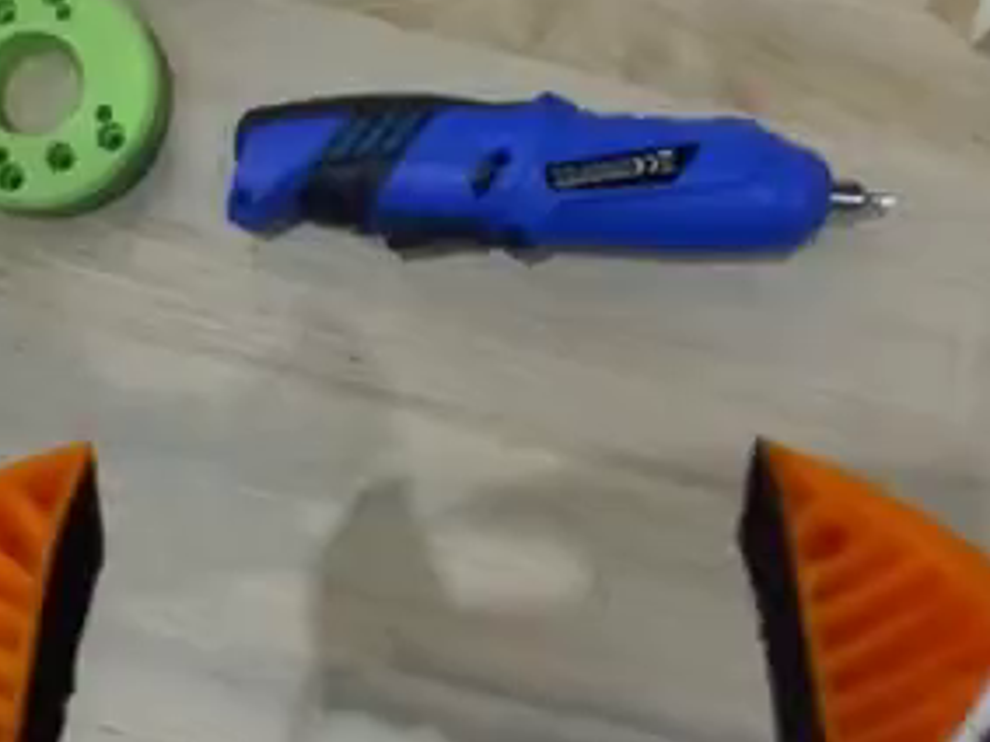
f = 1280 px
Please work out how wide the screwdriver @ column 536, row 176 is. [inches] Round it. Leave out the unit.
2
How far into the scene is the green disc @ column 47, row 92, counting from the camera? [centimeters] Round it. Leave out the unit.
47
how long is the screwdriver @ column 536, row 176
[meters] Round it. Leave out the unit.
0.20
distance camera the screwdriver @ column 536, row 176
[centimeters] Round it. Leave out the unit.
42
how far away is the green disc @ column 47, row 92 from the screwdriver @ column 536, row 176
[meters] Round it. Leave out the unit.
0.19
